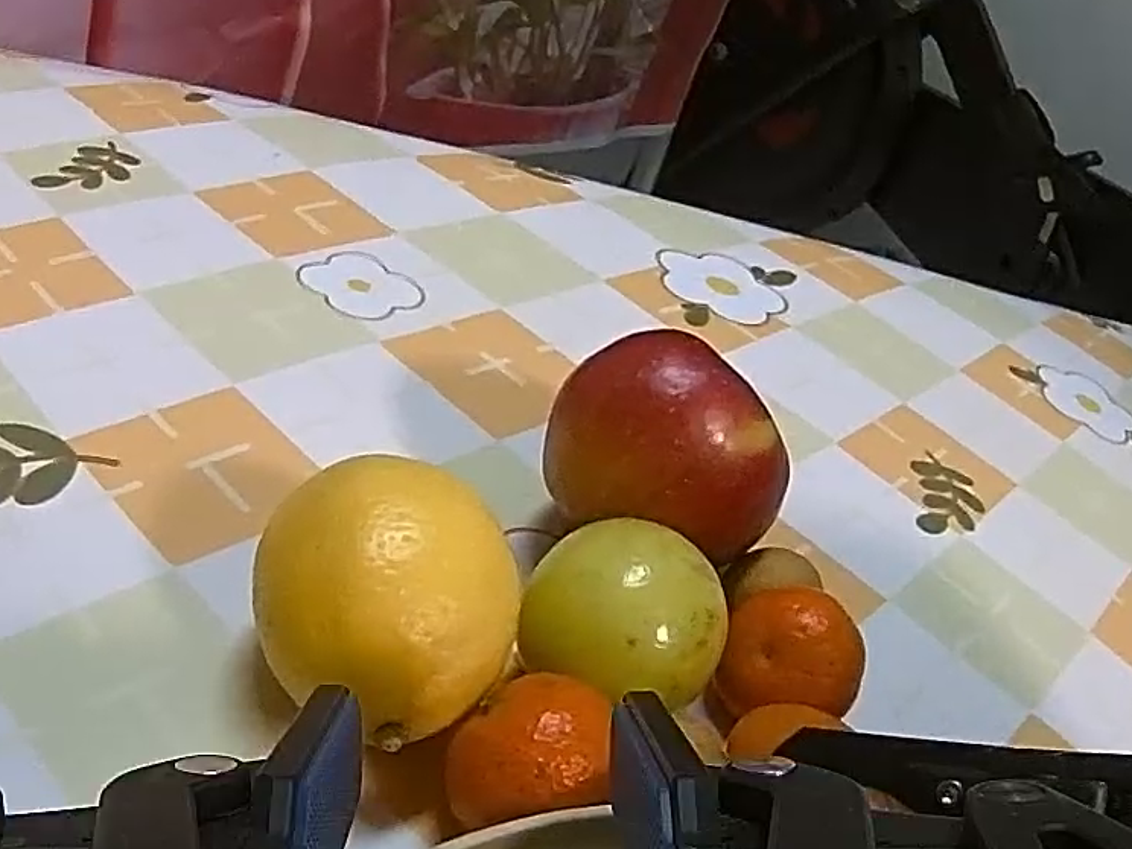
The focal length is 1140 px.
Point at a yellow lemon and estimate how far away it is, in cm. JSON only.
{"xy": [388, 575], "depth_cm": 21.6}
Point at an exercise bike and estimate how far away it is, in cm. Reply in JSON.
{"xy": [810, 122], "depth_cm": 134.9}
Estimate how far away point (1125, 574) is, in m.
0.36
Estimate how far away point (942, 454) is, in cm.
39.2
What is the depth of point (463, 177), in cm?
47.3
